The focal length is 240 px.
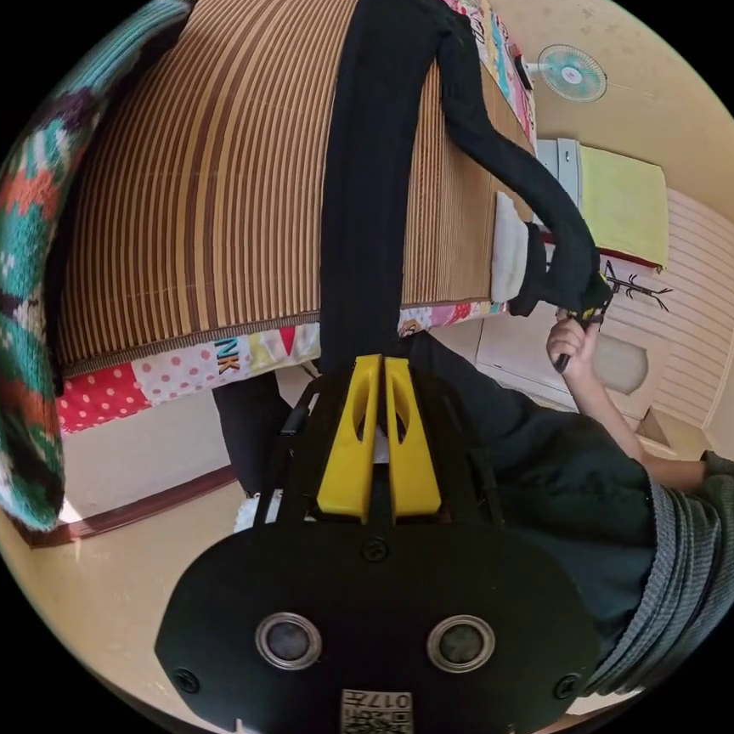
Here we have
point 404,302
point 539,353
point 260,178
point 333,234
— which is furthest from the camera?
point 539,353

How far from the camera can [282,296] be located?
25.6 cm

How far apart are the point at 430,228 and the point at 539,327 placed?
7.709 feet

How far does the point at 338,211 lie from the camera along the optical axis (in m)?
0.25

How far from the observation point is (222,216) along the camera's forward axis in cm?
17.8

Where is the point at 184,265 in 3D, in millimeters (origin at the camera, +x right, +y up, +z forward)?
(-171, 92, 174)

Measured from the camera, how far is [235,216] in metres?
0.19

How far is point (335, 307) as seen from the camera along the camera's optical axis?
0.986ft

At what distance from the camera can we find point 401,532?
0.05 meters

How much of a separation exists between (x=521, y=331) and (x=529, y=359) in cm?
33.1

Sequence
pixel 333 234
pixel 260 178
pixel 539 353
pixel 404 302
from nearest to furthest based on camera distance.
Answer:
1. pixel 260 178
2. pixel 333 234
3. pixel 404 302
4. pixel 539 353

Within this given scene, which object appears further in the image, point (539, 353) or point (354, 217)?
point (539, 353)

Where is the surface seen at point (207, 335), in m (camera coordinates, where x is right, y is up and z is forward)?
(-0.164, 0.032, 0.215)

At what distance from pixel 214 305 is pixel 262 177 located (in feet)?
0.46

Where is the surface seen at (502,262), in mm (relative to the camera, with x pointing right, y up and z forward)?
(406, 317, 609)

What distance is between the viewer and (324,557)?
0.05m

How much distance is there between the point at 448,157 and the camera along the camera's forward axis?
34.7 cm

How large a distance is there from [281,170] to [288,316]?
167 millimetres

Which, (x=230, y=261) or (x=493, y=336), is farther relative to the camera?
(x=493, y=336)

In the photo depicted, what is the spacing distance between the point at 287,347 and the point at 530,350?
104.91 inches

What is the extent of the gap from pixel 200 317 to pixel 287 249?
0.12 m

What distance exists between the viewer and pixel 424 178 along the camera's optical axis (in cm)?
33.4

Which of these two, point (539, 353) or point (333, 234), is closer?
point (333, 234)
